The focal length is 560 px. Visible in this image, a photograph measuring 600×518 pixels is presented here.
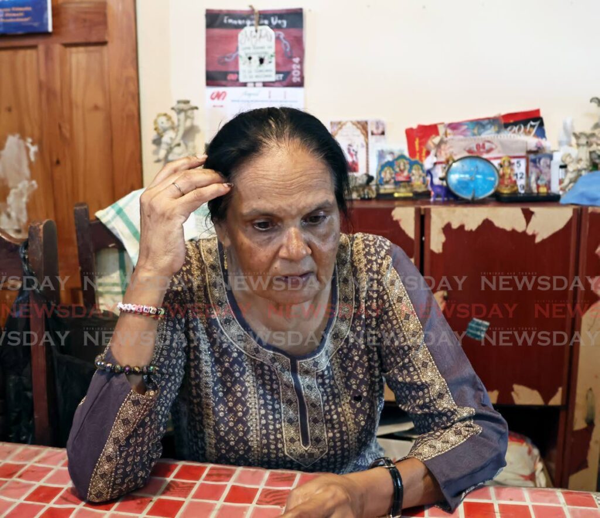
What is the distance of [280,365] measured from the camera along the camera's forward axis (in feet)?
3.97

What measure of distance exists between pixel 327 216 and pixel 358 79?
54.3 inches

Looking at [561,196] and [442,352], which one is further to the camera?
[561,196]

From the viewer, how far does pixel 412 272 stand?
51.4 inches

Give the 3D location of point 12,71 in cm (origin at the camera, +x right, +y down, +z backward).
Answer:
(-127, -83, -246)

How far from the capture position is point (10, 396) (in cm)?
135

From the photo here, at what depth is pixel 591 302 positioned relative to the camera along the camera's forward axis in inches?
75.9

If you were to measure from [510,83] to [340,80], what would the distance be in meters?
0.69

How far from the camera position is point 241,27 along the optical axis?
235cm

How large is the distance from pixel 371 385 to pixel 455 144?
1373mm

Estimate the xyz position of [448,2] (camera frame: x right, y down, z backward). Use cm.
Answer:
(60, -103, -224)

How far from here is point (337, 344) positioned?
1.24 meters

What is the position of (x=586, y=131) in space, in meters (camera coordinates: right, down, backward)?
(1.13, -0.50, -2.19)

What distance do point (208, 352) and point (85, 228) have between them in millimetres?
856

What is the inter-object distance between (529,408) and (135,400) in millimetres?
1688

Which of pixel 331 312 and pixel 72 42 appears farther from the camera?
pixel 72 42

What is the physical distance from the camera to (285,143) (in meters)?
1.11

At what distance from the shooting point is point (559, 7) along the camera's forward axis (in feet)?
7.23

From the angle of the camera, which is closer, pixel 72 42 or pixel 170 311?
pixel 170 311

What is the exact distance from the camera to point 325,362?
123 centimetres

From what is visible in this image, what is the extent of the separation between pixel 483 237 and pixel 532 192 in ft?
1.48
